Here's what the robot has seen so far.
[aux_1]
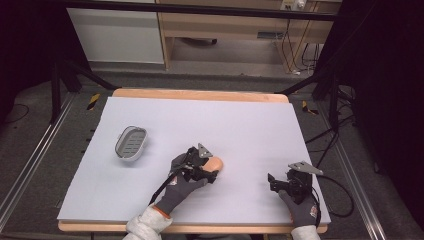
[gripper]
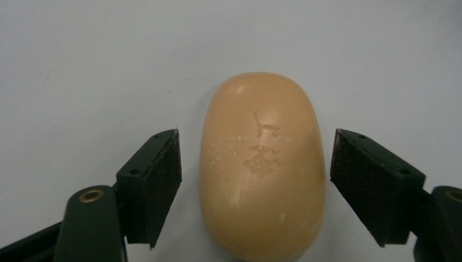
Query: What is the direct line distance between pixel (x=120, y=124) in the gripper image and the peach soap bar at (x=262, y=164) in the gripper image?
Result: About 8.5 centimeters
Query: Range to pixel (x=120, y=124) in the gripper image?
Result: About 13.4 centimeters
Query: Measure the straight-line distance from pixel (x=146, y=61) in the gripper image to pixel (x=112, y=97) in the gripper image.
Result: About 3.2 centimeters
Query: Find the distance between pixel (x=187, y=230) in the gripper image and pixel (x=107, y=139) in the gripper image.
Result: About 6.7 centimeters
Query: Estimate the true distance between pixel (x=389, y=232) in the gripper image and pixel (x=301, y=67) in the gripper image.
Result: About 10.8 centimeters
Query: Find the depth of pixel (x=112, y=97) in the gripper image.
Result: About 14.2 centimeters
